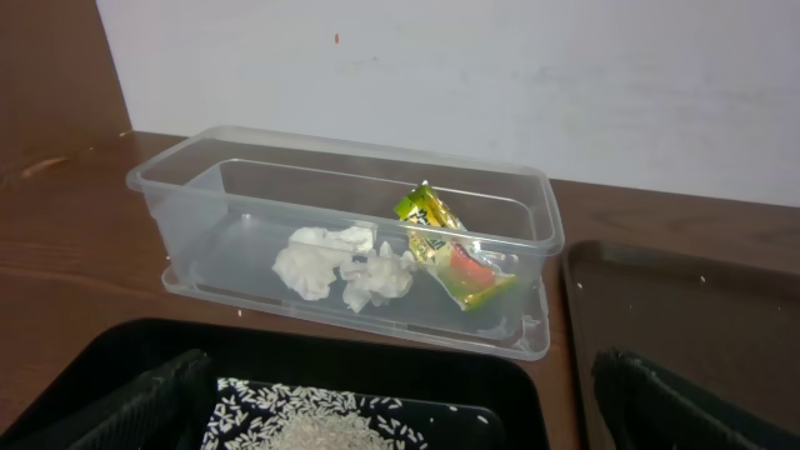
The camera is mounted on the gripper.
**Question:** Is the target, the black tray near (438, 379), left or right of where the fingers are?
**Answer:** Right

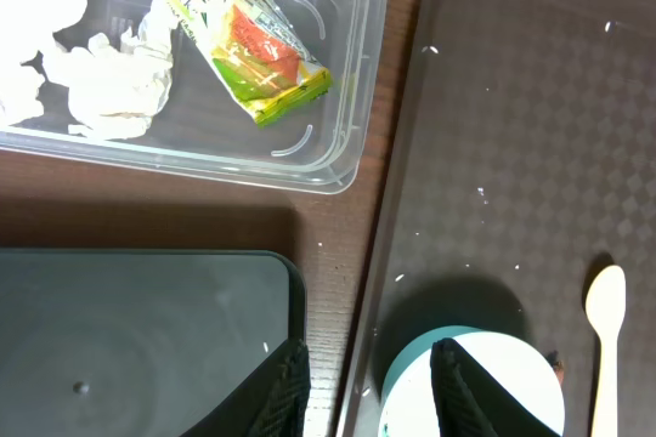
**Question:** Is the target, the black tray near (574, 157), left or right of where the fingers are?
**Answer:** Right

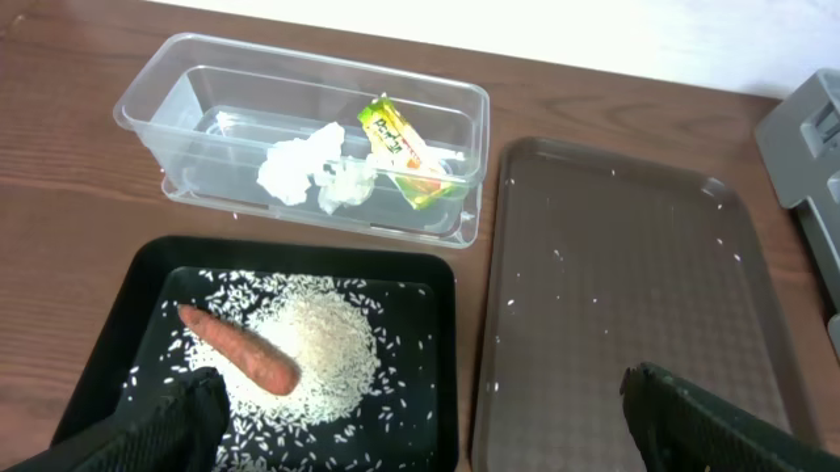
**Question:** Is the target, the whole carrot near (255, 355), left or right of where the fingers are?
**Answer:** Left

